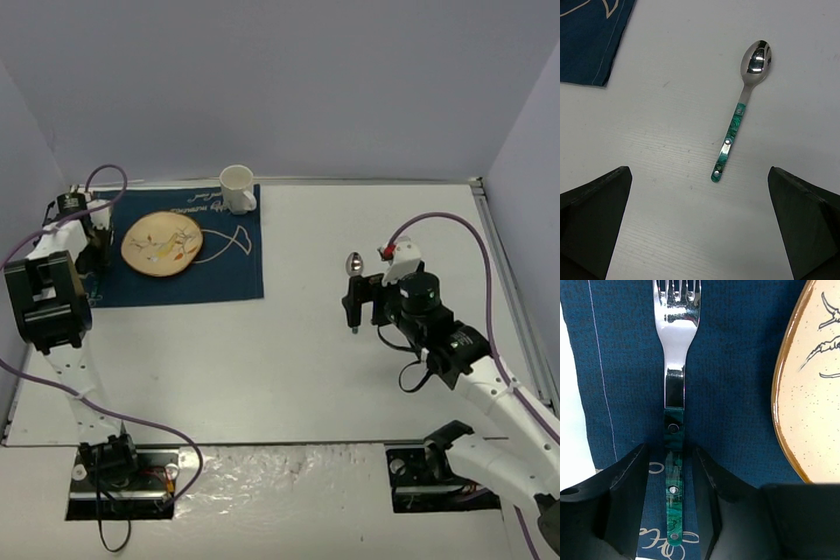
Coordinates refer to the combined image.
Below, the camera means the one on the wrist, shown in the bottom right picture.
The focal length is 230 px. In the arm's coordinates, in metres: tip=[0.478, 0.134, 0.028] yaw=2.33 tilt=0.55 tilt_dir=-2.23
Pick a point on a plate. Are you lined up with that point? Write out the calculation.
Plate: pixel (827, 396)
Where the gripper would land: (670, 449)
Error right in the image ~ 0.084 m
Error up in the image ~ 0.040 m
Image right, in the arm's axes = (cos(yaw), sin(yaw)) = (cos(2.33), sin(2.33)) = (-0.688, 0.725)
Image up, in the arm's axes = (-sin(yaw), cos(yaw)) = (-0.725, -0.688)
Move = error right * image right + error up * image up = 0.084 * (-0.688, 0.725) + 0.040 * (-0.725, -0.688) = (-0.087, 0.033) m
New position = tip + move = (0.478, 0.134) + (-0.087, 0.033) = (0.391, 0.167) m
Distance to move = sqrt((-0.087)**2 + 0.033**2) = 0.093 m
Lined up (within 0.02 m)? 0.093 >= 0.02, so no
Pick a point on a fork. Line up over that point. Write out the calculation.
Fork: pixel (676, 350)
Where the gripper would land: (670, 449)
Error right in the image ~ 0.005 m
Error up in the image ~ 0.063 m
Image right, in the arm's axes = (cos(yaw), sin(yaw)) = (cos(2.33), sin(2.33)) = (-0.688, 0.725)
Image up, in the arm's axes = (-sin(yaw), cos(yaw)) = (-0.725, -0.688)
Move = error right * image right + error up * image up = 0.005 * (-0.688, 0.725) + 0.063 * (-0.725, -0.688) = (-0.049, -0.040) m
New position = tip + move = (0.478, 0.134) + (-0.049, -0.040) = (0.429, 0.094) m
Distance to move = sqrt((-0.049)**2 + (-0.040)**2) = 0.063 m
Lined up before the move (within 0.02 m)? 0.063 >= 0.02, so no
